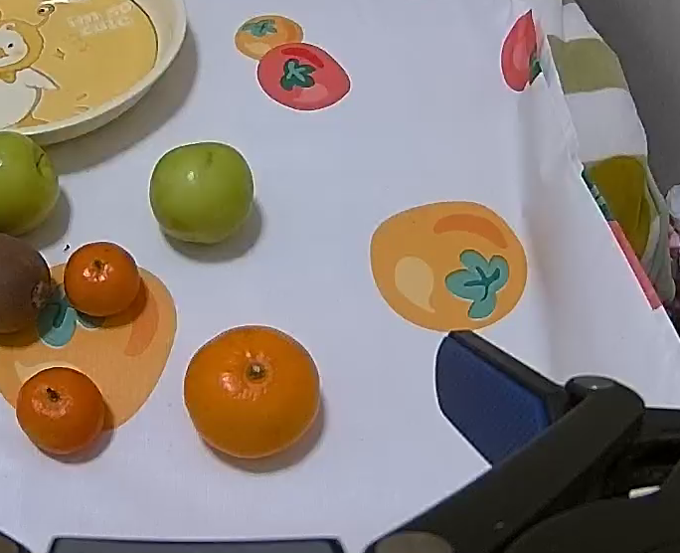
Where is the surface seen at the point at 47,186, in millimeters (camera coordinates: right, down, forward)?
(-146, -44, 350)

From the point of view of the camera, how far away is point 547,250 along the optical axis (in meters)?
0.388

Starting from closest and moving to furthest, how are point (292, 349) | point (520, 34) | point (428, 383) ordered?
1. point (292, 349)
2. point (428, 383)
3. point (520, 34)

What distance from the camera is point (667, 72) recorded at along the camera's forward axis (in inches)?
37.87

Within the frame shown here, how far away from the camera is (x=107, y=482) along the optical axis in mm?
310

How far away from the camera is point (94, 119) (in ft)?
1.244

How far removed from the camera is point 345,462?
33.4 centimetres

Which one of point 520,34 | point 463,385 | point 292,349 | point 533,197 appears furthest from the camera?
point 520,34

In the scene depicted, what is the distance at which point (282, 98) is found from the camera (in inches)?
17.74

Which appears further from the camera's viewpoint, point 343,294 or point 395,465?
point 343,294

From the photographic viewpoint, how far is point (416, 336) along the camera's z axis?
375 mm

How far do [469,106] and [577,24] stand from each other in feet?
1.261

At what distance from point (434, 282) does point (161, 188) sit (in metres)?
0.151

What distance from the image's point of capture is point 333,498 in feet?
1.062

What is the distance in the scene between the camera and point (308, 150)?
1.415 feet

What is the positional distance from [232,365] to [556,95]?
0.250 meters

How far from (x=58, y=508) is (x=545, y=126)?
1.066ft

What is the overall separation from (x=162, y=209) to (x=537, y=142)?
8.49 inches

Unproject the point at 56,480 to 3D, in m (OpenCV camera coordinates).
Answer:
(-0.122, 0.095, 0.306)

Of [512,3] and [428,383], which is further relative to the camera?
[512,3]

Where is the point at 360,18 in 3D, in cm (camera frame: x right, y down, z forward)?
(1.8, -18.1, 50.5)

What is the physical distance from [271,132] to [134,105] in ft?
0.282

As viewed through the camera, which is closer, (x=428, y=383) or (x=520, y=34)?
(x=428, y=383)
